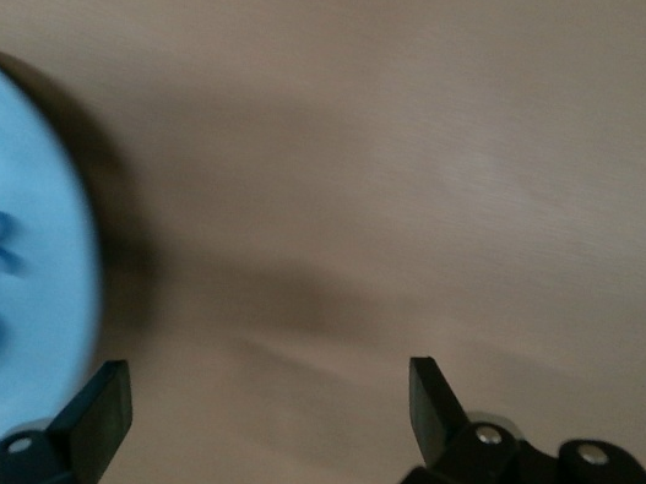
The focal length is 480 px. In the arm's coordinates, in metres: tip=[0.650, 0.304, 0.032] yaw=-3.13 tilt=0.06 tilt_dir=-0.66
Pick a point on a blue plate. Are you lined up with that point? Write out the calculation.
Blue plate: pixel (3, 271)
Where the gripper would land: (278, 332)
Error right in the image ≈ -0.113 m
Error up in the image ≈ 0.026 m
Image right, in the arm's axes = (cos(yaw), sin(yaw)) = (cos(-3.13), sin(-3.13)) = (-1.000, -0.012)
Image up, in the arm's axes = (-sin(yaw), cos(yaw)) = (0.012, -1.000)
Move = error right × image right + error up × image up = -0.113 × (-1.000, -0.012) + 0.026 × (0.012, -1.000) = (0.113, -0.025) m
New position = tip + move = (0.650, 0.304) + (0.113, -0.025) = (0.763, 0.279) m
Distance to move = √(0.113² + (-0.025)²) = 0.116 m
Lined up (within 0.02 m)? 0.116 ≥ 0.02, so no
